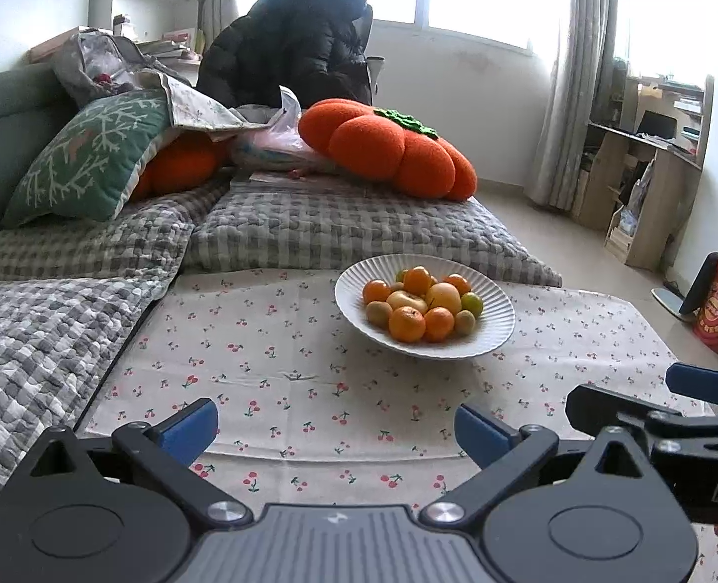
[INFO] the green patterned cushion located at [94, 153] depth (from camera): 45.5 centimetres.
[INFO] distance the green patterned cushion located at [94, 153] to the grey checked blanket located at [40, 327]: 32.5 centimetres.
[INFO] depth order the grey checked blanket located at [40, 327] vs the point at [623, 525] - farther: The grey checked blanket located at [40, 327].
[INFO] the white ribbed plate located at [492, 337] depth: 37.9 centimetres.
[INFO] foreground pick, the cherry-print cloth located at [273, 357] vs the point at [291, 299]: The cherry-print cloth located at [273, 357].
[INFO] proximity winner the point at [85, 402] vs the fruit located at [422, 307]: The point at [85, 402].
